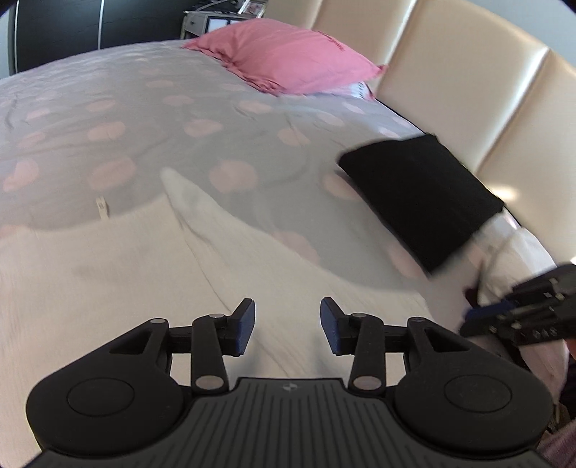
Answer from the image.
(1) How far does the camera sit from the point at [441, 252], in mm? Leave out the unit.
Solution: 311
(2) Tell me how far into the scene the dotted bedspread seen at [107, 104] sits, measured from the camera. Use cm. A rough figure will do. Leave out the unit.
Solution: 43
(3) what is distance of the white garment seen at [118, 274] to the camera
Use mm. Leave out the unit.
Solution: 214
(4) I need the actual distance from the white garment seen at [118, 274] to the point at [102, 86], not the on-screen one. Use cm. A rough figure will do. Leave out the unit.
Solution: 61
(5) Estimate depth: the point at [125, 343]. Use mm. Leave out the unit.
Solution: 73
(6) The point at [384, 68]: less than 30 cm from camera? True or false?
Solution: False.
